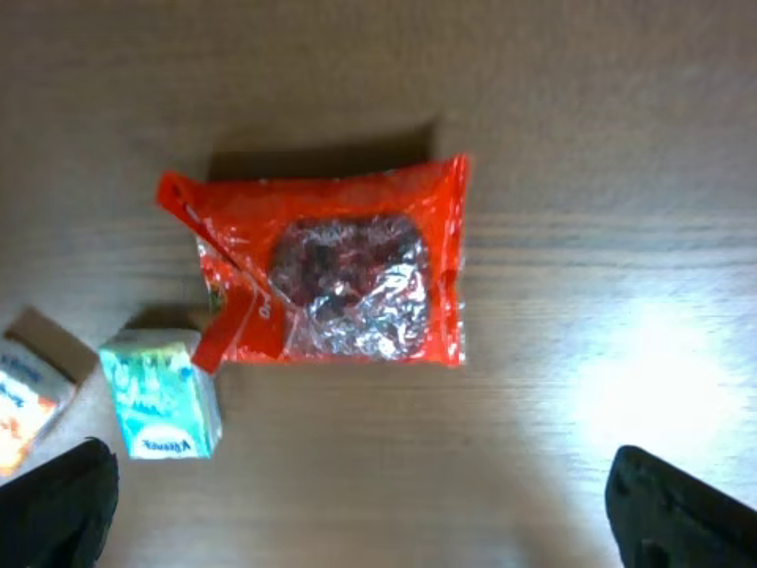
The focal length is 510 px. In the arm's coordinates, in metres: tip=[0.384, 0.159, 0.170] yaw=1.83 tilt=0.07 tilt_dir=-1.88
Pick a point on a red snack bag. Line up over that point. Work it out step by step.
Red snack bag: at (330, 253)
Spot straight below the gripper: (382, 238)
Gap right in the picture ≈ -0.023 m
Gap up in the picture ≈ -0.008 m
Picture right, in the arm's axes = (cos(yaw), sin(yaw)) = (cos(1.83), sin(1.83)) = (-0.256, 0.967)
Picture up, in the arm's axes = (-sin(yaw), cos(yaw)) = (-0.967, -0.256)
Move = gap right * picture right + gap up * picture up = -0.023 * (-0.256, 0.967) + (-0.008) * (-0.967, -0.256) = (0.014, -0.020) m
Target = tip + move = (0.384, 0.159) + (0.014, -0.020) = (0.398, 0.139) m
Distance to move = sqrt(0.014^2 + (-0.020)^2) = 0.024 m
Lined up before the move (within 0.02 m)? 0.024 >= 0.02, so no
